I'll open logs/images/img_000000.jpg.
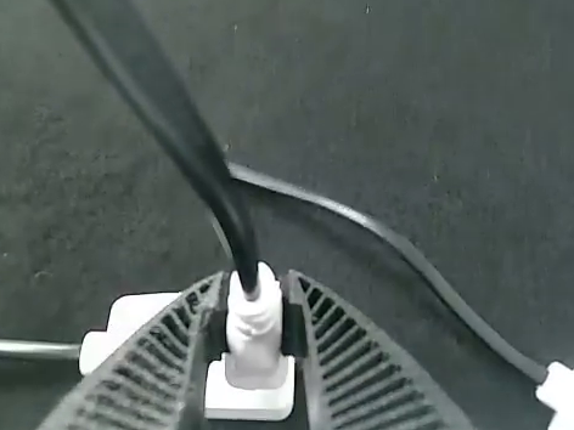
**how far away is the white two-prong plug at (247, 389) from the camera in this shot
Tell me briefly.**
The depth is 0.130 m.

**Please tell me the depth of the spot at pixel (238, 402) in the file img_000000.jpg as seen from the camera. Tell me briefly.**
Estimated at 0.134 m.

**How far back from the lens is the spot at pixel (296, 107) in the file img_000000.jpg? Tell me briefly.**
It's about 0.212 m away.

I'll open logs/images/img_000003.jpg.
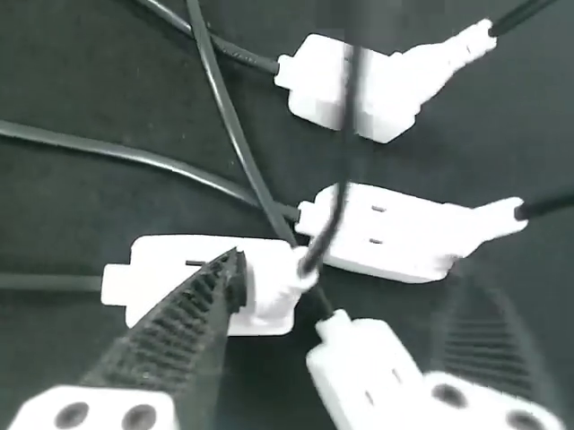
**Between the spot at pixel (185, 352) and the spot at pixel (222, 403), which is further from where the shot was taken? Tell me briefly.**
The more distant is the spot at pixel (222, 403).

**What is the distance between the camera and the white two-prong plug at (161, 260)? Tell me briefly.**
Looks like 0.119 m.

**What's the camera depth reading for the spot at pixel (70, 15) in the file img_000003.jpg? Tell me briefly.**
Roughly 0.141 m from the viewpoint.

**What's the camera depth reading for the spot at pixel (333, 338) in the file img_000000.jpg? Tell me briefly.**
I'd estimate 0.110 m.

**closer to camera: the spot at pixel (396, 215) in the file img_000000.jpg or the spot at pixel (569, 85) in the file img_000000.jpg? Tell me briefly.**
It's the spot at pixel (396, 215) in the file img_000000.jpg.

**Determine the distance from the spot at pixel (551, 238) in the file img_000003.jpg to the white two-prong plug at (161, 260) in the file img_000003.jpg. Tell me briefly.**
Straight line: 0.163 m.

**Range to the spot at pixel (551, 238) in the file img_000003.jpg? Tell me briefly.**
Close to 0.178 m.

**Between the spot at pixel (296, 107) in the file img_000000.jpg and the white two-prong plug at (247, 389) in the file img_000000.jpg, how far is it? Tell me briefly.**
Estimated: 0.117 m.

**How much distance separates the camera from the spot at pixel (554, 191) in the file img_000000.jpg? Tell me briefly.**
Its depth is about 0.196 m.

